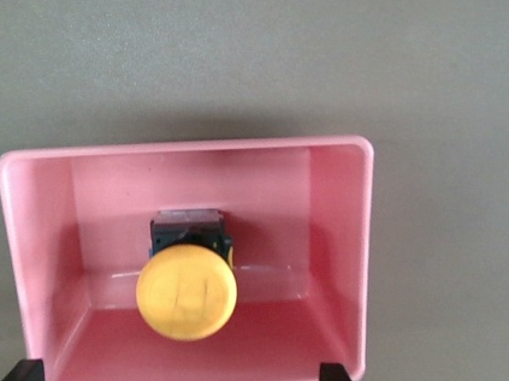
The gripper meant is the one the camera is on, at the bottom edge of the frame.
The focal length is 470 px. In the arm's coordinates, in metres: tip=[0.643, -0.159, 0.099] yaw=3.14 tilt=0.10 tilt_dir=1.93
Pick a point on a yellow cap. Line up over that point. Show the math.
Yellow cap: pixel (185, 286)
Where the gripper would land: (187, 344)
Gap right in the image ≈ 0.001 m
Gap up in the image ≈ 0.024 m
Image right, in the arm's axes = (cos(yaw), sin(yaw)) = (cos(3.14), sin(3.14)) = (-1.000, 0.002)
Image up, in the arm's axes = (-sin(yaw), cos(yaw)) = (-0.002, -1.000)
Move = gap right * image right + gap up * image up = 0.001 * (-1.000, 0.002) + 0.024 * (-0.002, -1.000) = (-0.001, -0.024) m
Target = tip + move = (0.643, -0.159) + (-0.001, -0.024) = (0.642, -0.183) m
Distance to move = sqrt((-0.001)^2 + (-0.024)^2) = 0.024 m
Lined up before the move (within 0.02 m)? 0.024 >= 0.02, so no
